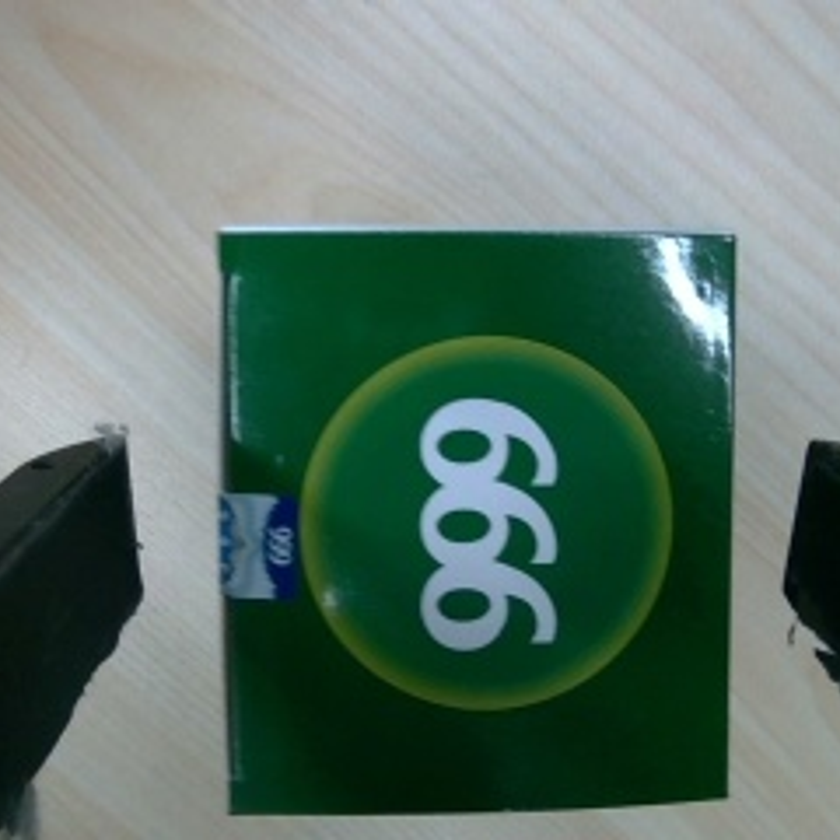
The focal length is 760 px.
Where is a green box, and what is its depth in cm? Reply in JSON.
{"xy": [477, 376], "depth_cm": 10.8}
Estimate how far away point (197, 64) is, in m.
0.18
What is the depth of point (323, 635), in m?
0.11
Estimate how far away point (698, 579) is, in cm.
11.0
